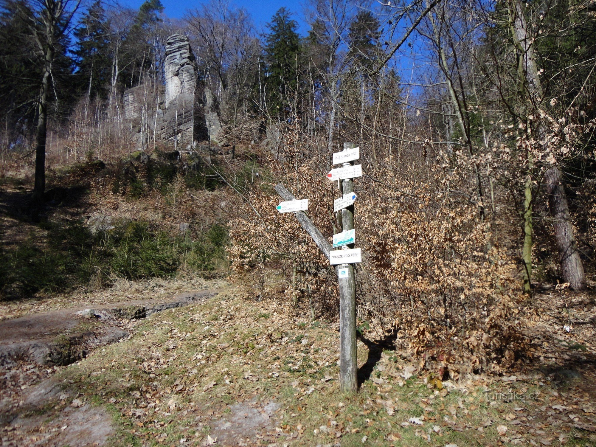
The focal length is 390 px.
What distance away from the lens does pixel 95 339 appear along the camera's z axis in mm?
8172

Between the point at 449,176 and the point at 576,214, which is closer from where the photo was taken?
the point at 449,176

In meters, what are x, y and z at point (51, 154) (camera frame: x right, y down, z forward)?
(-16.36, -4.56, 26.02)

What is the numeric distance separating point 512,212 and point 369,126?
3.81 m

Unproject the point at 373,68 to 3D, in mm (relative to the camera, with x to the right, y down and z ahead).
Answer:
(1460, -3003, 7605)

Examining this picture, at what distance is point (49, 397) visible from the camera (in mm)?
5730

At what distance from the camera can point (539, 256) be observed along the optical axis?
9.88m

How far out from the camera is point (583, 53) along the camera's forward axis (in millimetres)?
8344

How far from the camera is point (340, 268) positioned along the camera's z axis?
5.05m

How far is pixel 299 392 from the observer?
534cm

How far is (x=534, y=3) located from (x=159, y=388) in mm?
9766

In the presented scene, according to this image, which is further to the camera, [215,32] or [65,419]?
[215,32]

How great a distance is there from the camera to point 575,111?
7.45m

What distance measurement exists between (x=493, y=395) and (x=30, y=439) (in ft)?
18.3

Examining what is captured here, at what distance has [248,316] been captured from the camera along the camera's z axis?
938cm

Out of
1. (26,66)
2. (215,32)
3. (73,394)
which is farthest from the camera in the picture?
(215,32)

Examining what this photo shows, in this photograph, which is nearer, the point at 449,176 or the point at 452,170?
the point at 449,176

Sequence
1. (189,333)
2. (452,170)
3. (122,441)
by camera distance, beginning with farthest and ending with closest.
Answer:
1. (189,333)
2. (452,170)
3. (122,441)

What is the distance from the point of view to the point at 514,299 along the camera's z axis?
477cm

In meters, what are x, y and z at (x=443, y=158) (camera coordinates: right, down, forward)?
(2.44, -1.09, 6.58)

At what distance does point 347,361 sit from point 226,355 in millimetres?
3028

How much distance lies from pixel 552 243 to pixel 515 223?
151 cm

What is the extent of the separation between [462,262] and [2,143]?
2988 centimetres
